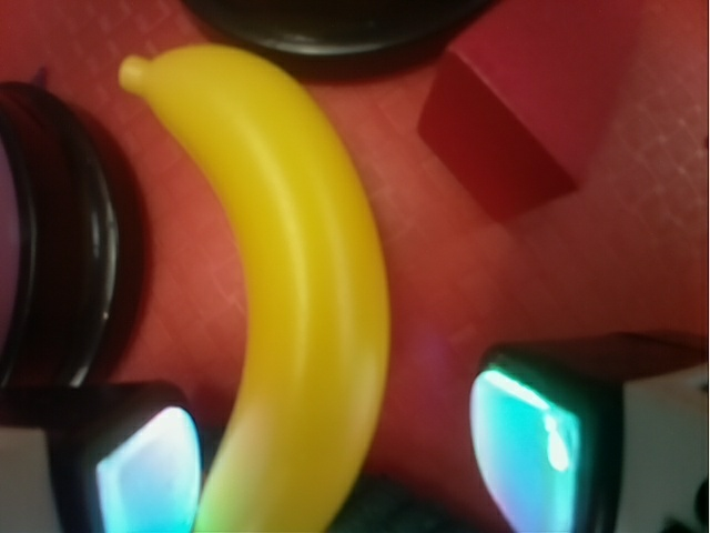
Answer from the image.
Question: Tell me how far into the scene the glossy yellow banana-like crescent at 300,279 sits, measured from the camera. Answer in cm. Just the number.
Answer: 5.5

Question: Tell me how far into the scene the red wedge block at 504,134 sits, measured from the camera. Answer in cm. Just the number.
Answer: 5.3

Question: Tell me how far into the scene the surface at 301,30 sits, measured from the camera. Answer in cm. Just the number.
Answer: 6.9

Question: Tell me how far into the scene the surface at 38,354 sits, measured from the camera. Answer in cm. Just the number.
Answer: 6.3

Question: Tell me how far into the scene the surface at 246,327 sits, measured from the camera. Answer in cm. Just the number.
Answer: 7.9

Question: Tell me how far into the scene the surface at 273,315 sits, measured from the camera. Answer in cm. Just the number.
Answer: 5.7

